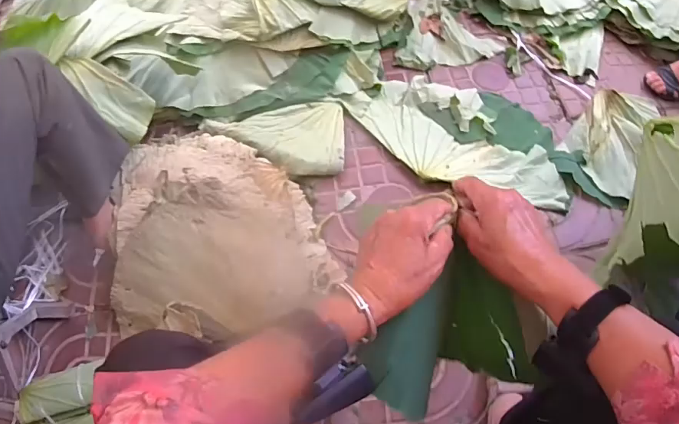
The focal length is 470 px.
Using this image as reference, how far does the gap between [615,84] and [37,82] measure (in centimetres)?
117.5

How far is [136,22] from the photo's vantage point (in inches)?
33.48

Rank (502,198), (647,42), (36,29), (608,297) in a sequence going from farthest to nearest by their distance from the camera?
1. (647,42)
2. (36,29)
3. (502,198)
4. (608,297)

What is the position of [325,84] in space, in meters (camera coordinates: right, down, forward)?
(-0.026, -0.275, 1.001)

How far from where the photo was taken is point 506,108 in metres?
0.957

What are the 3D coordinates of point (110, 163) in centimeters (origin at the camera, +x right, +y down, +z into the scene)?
(-40.1, -8.6, 76.0)

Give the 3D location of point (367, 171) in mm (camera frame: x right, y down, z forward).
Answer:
(56, -79, 929)

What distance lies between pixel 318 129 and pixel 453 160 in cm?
28.0

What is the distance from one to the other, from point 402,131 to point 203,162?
406 mm

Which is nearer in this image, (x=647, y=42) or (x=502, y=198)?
(x=502, y=198)

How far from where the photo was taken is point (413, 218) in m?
0.376

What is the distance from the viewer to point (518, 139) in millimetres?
909

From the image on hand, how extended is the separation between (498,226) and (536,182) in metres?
0.552

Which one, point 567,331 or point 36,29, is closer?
point 567,331

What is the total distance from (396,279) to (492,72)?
0.811 meters

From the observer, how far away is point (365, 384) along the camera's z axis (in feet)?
1.216

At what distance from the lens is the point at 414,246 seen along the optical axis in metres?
0.371

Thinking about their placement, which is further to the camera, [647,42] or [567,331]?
[647,42]

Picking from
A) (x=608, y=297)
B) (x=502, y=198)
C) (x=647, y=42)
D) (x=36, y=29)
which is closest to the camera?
(x=608, y=297)

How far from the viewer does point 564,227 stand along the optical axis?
0.823 meters

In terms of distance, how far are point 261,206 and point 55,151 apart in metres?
0.363

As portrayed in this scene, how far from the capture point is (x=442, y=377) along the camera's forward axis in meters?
0.731

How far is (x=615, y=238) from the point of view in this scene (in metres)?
0.683
